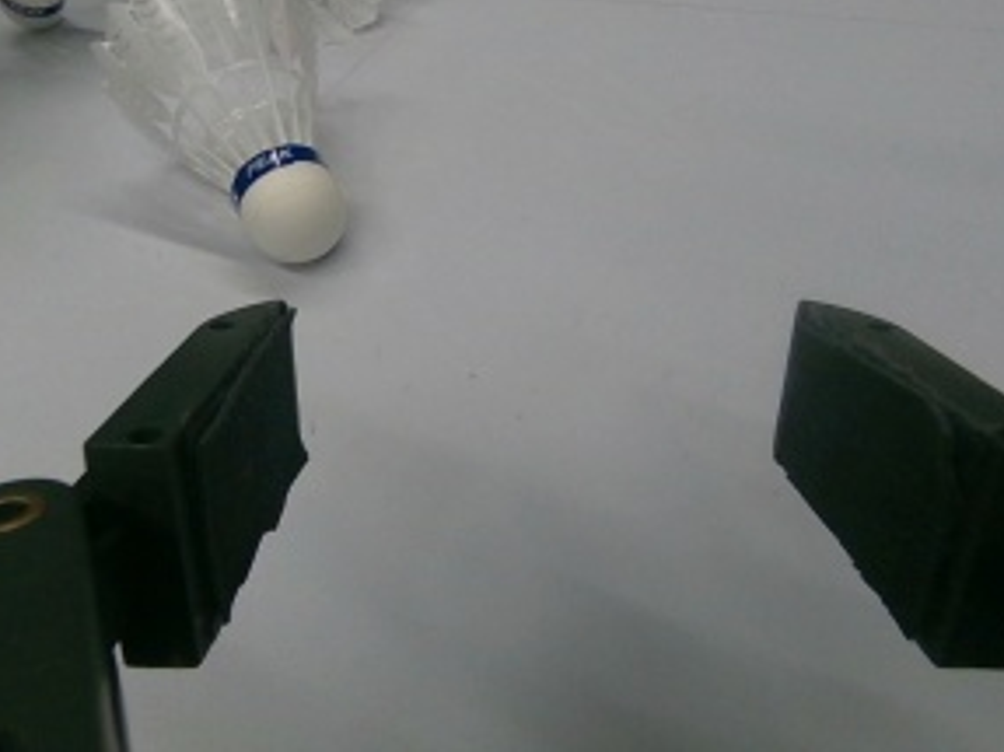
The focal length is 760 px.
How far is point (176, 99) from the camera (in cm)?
19.2
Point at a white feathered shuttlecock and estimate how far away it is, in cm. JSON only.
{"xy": [204, 54], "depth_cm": 19.0}
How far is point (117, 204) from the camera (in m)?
0.23
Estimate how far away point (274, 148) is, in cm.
18.2
